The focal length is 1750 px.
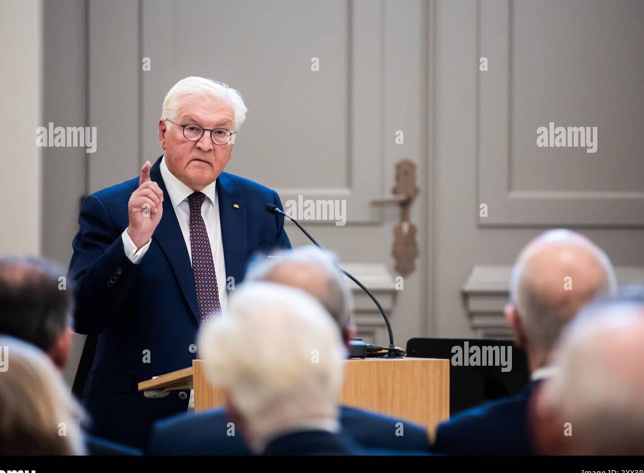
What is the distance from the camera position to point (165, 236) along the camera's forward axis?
5615mm

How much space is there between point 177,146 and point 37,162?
6.86ft

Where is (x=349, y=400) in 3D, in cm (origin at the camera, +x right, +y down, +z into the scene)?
(7, 41, 439)

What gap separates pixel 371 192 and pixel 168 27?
1275mm

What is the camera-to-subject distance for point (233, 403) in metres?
2.45

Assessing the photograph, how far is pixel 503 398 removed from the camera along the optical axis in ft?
19.3

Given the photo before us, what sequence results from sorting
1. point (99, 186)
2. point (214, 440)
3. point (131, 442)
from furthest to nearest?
point (99, 186) → point (131, 442) → point (214, 440)

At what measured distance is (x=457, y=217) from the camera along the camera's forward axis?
8588 mm

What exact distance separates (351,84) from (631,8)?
4.74ft

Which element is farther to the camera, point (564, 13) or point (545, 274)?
point (564, 13)

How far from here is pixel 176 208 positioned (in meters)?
5.81

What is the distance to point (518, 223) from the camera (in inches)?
336

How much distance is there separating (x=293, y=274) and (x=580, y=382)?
39.9 inches

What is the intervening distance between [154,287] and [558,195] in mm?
3500

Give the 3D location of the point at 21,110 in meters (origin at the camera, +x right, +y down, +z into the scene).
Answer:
(-1.34, -0.56, 7.80)

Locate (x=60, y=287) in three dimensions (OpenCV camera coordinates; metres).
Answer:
(-0.48, 0.09, 3.20)

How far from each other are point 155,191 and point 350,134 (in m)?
3.73

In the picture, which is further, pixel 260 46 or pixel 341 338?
pixel 260 46

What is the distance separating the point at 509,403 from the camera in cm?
303

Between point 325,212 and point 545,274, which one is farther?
point 325,212

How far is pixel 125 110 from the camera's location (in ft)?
28.0

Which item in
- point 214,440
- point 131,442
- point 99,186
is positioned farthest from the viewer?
point 99,186

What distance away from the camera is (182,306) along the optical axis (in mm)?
5549
